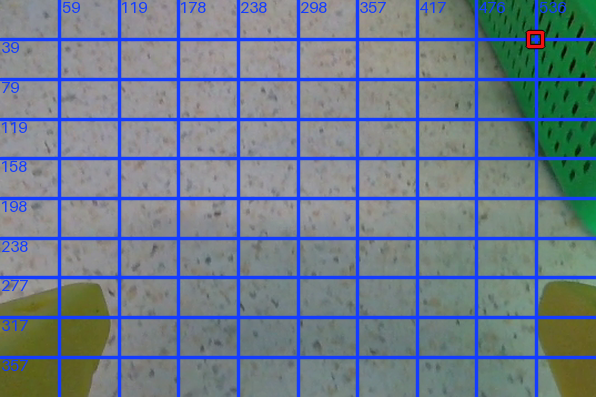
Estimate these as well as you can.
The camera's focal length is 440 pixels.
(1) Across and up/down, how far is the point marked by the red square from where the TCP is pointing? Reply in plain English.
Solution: Needs 94 mm to the right and 30 mm up to point at the point marked by the red square.
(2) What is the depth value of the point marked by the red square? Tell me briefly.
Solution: The depth is 188 mm.
